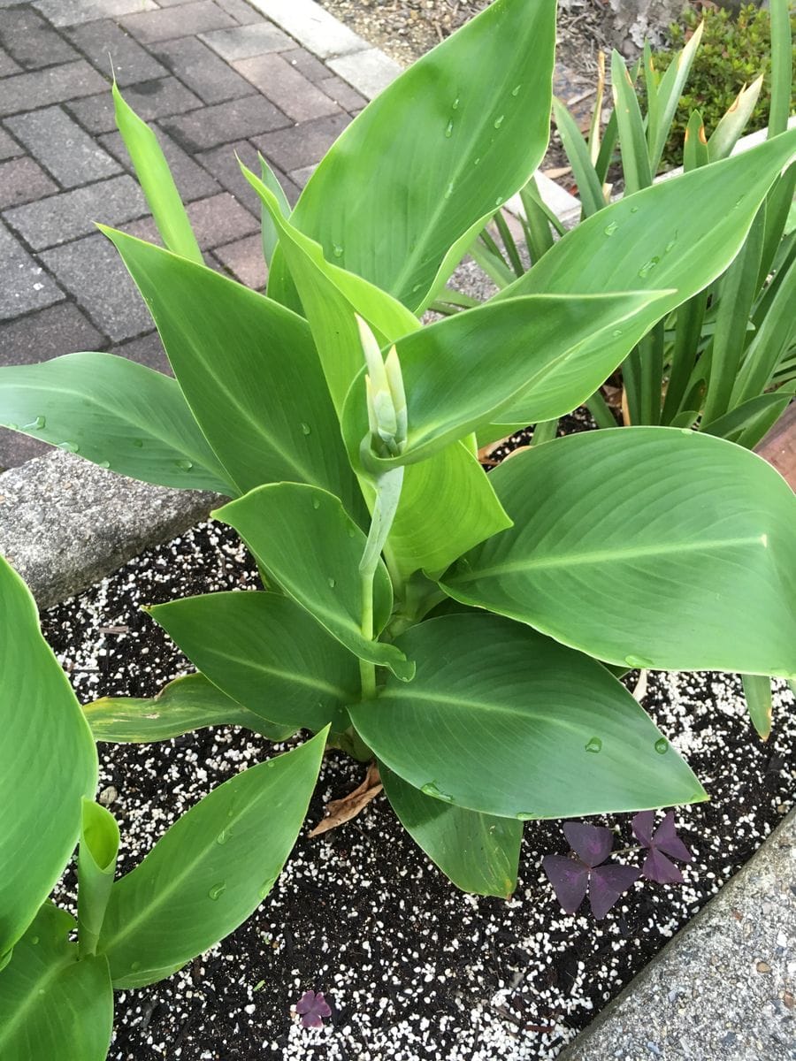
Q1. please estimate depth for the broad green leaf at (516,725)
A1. It's 36.5 inches away.

